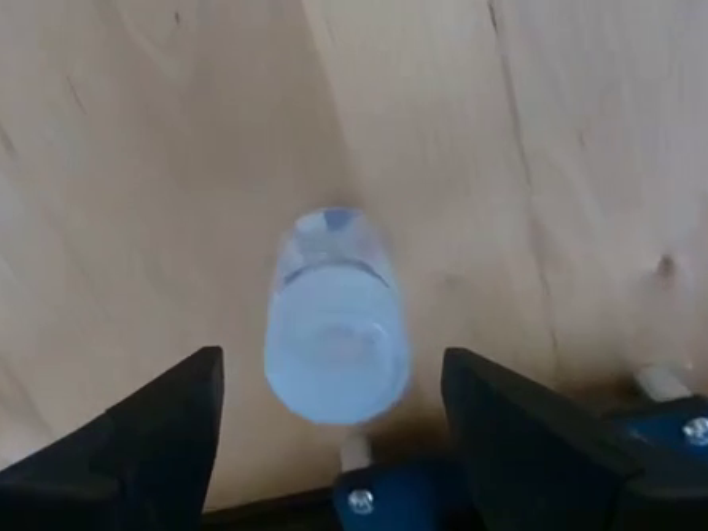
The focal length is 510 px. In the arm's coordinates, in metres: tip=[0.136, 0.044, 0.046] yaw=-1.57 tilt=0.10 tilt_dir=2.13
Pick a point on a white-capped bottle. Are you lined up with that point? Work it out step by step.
White-capped bottle: pixel (334, 325)
Going straight down, the gripper lands at: (338, 366)
Offset right in the image ≈ -0.001 m
Offset up in the image ≈ 0.010 m
Image right, in the arm's axes = (cos(yaw), sin(yaw)) = (cos(-1.57), sin(-1.57)) = (0.001, -1.000)
Image up, in the arm's axes = (-sin(yaw), cos(yaw)) = (1.000, 0.001)
Move = offset right × image right + offset up × image up = -0.001 × (0.001, -1.000) + 0.010 × (1.000, 0.001) = (0.010, 0.001) m
Goal = tip + move = (0.136, 0.044) + (0.010, 0.001) = (0.146, 0.045) m
Distance to move = √(0.010² + 0.001²) = 0.010 m
Lined up (within 0.02 m)? 0.010 < 0.02, so yes
